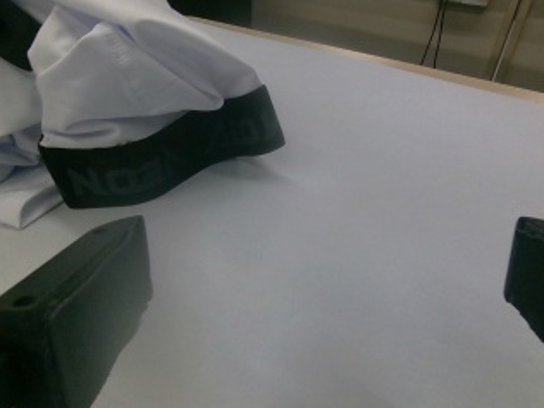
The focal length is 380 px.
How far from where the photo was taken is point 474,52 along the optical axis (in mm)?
1258

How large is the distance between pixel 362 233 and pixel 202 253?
3.19 inches

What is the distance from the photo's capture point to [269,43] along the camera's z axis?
46.4cm

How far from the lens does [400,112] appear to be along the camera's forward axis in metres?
0.31

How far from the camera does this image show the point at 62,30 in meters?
0.17

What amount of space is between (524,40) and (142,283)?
148.1 centimetres

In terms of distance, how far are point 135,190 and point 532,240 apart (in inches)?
7.19

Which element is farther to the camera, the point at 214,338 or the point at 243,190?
the point at 243,190

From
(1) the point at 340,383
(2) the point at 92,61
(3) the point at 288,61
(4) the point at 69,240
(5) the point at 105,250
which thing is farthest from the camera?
(3) the point at 288,61

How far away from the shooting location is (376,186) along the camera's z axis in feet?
0.73

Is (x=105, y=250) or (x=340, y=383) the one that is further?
(x=340, y=383)

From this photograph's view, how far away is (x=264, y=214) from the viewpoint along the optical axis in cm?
20.4

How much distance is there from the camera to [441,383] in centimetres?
12.9

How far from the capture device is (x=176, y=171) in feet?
0.72

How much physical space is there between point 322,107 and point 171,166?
15.3 centimetres

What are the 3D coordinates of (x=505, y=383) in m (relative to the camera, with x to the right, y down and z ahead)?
(0.084, 0.064, 0.128)

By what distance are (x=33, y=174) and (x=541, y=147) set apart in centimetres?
34.2

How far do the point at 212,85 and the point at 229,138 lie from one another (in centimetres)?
3.9

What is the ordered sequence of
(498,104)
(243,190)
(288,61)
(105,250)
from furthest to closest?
(288,61), (498,104), (243,190), (105,250)

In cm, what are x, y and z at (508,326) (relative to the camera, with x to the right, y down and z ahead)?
(9.7, 5.0, 14.6)

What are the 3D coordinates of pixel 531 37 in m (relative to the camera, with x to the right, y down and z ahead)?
(0.836, -0.540, 1.151)

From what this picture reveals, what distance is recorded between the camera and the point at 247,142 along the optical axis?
0.22m

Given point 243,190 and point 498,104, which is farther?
point 498,104
